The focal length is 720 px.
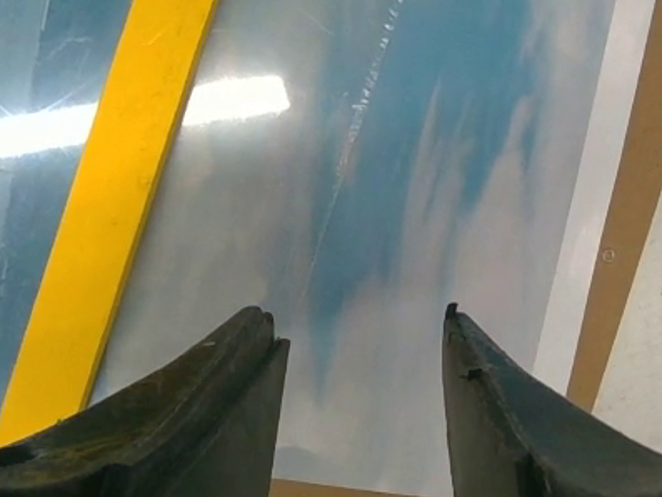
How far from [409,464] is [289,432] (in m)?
0.044

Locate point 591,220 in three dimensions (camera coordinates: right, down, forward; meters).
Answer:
(0.092, -0.010, 0.249)

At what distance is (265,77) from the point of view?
0.227 metres

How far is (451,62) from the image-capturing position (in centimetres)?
23.4

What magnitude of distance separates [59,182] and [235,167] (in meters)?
0.053

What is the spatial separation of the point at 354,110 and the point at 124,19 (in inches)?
2.94

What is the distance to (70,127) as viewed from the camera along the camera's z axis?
22.2 cm

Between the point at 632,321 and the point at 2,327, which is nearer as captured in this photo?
the point at 2,327

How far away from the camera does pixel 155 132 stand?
0.678ft

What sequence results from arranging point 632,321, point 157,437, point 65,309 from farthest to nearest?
point 632,321, point 65,309, point 157,437

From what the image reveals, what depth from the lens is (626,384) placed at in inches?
10.30

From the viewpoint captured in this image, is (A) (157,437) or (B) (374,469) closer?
(A) (157,437)

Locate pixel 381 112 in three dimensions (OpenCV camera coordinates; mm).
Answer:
(17, -44, 233)

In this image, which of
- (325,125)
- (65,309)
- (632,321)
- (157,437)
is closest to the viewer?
(157,437)

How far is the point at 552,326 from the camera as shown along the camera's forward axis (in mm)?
251

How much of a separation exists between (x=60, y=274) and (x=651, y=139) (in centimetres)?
19.9

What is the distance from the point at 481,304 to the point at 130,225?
0.385 ft

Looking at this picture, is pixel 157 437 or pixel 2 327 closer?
pixel 157 437

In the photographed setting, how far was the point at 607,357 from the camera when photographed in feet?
0.842

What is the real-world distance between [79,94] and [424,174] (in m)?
0.110

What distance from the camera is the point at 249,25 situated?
224 millimetres

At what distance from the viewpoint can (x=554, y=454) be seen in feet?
0.243

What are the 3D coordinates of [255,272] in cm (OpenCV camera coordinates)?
(-2.4, 0.8, 23.4)
